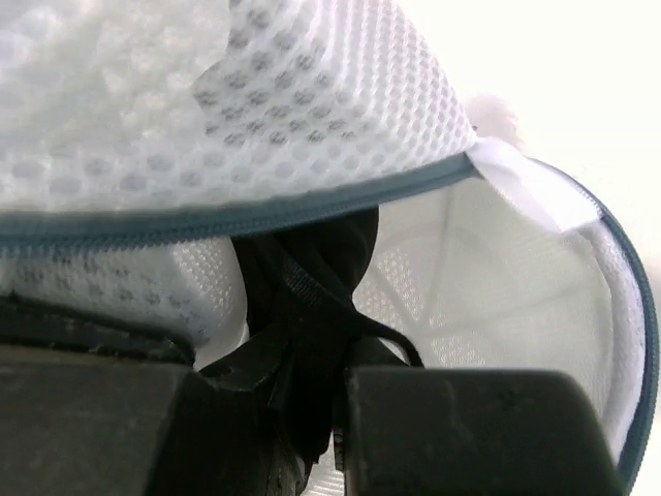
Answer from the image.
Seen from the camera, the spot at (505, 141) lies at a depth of 240 mm.
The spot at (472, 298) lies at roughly 258 mm from the camera.
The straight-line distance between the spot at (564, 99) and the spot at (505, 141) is 36 mm.
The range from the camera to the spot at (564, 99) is 223 mm.
